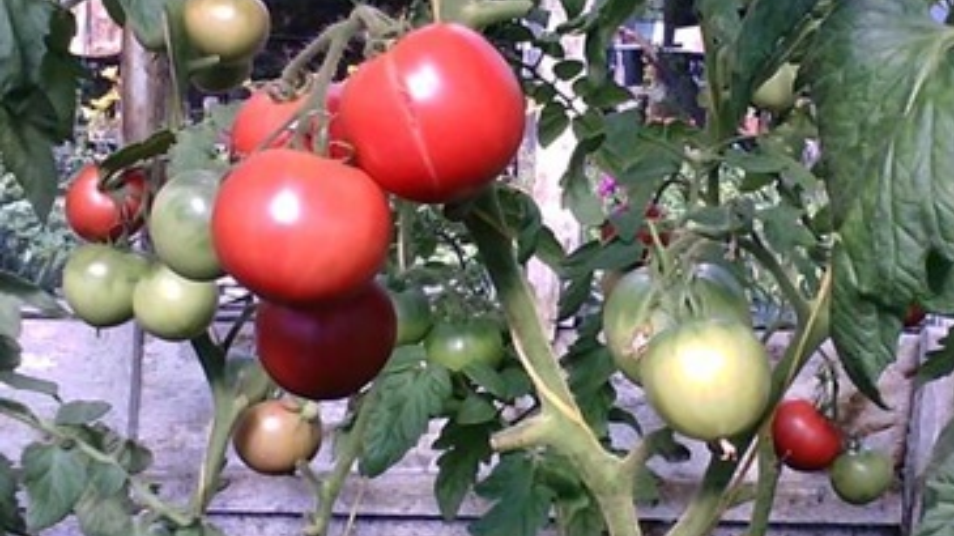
### Depth of the serrated green leaf at (x=905, y=137) from the viewer? (Unit: cm) Digits only.
74.2

### need distance the serrated green leaf at (x=905, y=137) to the red ripe tomato at (x=435, y=116)
(Unit: cm) Digits only.
18.3

### What's the distance from my viewpoint to the cluster of tomatoes at (x=309, y=218)? (Unit: cm) Digits only.
74.5

### what depth is the red ripe tomato at (x=435, y=116) at
(Unit: cm) Digits only.
73.4

### So how far away from us is point (x=375, y=139) in this picture? (Unit: cm) Digits only.
76.0

